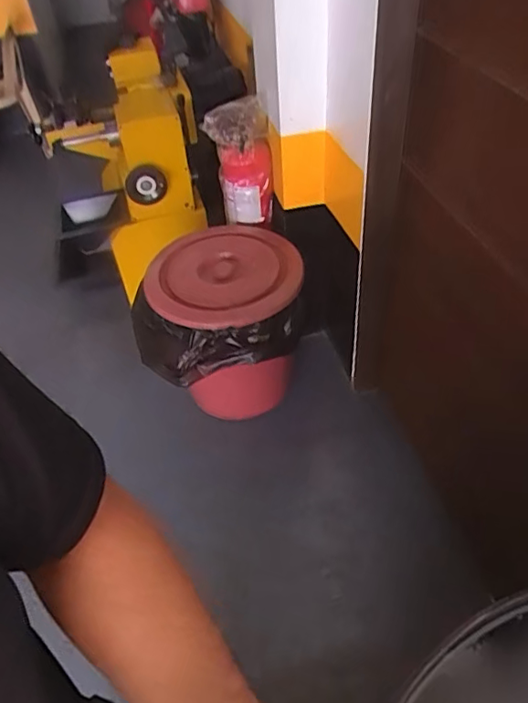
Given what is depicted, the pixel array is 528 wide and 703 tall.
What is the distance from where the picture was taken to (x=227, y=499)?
1.86 meters

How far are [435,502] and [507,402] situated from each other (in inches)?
13.76

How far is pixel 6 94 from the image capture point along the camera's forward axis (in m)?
2.45

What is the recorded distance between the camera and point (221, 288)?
153.3 cm

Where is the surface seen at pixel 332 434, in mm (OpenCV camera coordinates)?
(230, 279, 1870)

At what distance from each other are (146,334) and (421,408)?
0.87 metres

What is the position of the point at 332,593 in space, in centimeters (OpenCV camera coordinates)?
(19.2, 67.7, 154.7)

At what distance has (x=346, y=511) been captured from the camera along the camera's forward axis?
167.5cm

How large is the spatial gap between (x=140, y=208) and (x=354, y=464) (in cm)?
112.9

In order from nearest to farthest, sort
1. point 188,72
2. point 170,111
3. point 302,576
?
1. point 302,576
2. point 170,111
3. point 188,72

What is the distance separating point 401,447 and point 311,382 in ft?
1.38

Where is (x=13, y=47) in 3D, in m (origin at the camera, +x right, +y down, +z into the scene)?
(-1.088, -1.318, 2.406)

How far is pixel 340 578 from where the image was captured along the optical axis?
155.7 centimetres

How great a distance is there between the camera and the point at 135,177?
6.230 feet

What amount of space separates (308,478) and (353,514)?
0.613ft

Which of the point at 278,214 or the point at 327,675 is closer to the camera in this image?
the point at 327,675

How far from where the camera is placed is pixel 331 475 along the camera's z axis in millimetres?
1755

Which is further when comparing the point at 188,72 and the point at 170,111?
the point at 188,72

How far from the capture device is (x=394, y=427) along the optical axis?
179.6 centimetres

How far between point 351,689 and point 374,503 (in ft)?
1.60

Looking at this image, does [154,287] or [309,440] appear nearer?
[154,287]

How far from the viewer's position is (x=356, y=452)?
1.78 metres

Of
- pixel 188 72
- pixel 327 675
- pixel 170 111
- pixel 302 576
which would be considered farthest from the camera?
pixel 188 72
